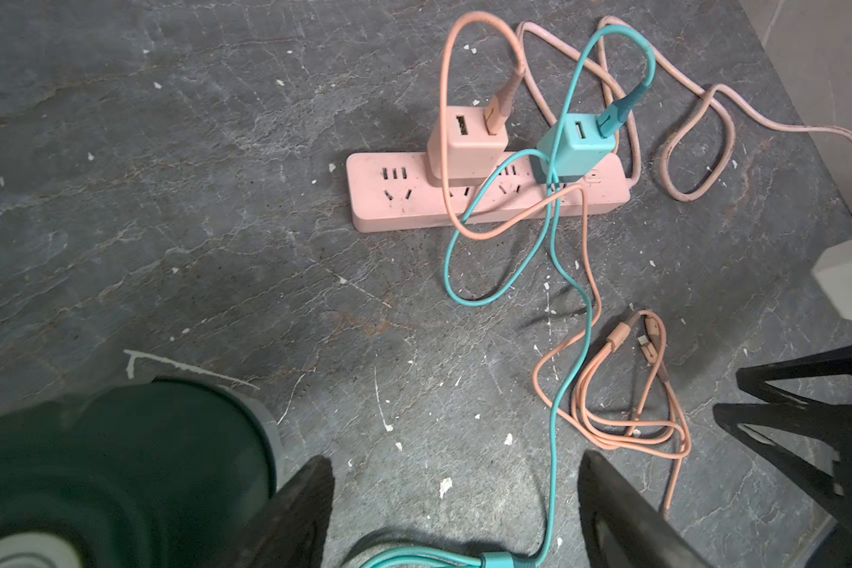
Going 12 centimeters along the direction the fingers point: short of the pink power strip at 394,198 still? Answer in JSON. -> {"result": true}
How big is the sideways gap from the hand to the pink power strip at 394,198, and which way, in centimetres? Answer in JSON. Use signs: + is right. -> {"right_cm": -4.0}
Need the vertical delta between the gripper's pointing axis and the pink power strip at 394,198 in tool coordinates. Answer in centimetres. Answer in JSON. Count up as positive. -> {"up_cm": 3.7}
